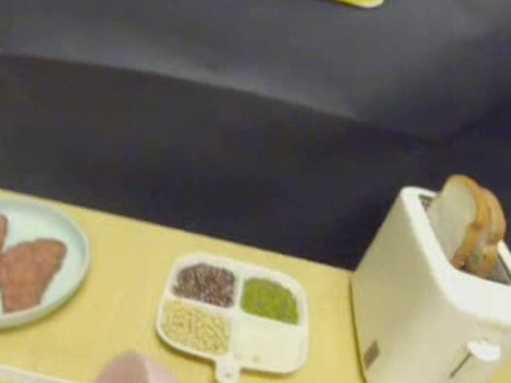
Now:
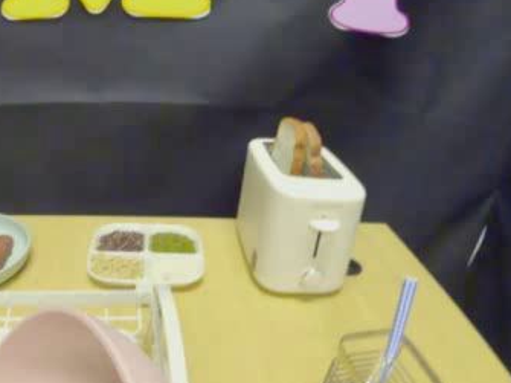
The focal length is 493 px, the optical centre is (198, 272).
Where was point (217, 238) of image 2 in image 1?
[325, 302]
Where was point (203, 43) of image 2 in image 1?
[364, 40]
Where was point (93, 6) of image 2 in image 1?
out of view
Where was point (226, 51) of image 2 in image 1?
[390, 57]
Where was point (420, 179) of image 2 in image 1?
out of view
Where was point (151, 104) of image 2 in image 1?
[283, 103]
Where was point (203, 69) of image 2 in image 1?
[356, 73]
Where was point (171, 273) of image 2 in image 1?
[263, 353]
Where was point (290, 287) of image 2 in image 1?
out of view
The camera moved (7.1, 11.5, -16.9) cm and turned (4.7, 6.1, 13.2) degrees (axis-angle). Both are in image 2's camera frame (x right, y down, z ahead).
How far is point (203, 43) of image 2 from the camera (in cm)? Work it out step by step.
Same point in image 1: (364, 40)
Lens distortion: too large to triangulate
Depth by eye ~ 73.8 cm
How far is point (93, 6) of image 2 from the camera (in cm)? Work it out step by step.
Same point in image 1: out of view, so can't triangulate
Depth by eye ~ 67.8 cm
